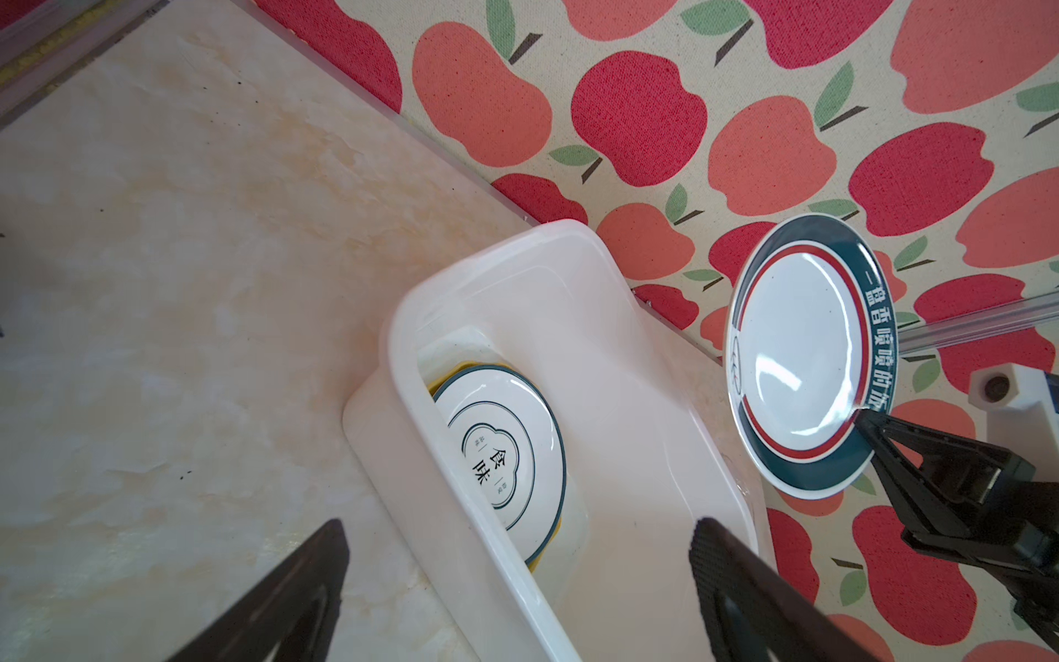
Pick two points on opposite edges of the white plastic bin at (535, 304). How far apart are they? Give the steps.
True size ≈ 26.3 cm
Edge pixels: (414, 553), (688, 402)
Apparent size = √((688 - 414)² + (553 - 402)²) = 313 px
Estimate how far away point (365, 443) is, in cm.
28.9
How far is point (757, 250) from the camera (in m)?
0.221
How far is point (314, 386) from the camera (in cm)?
31.1
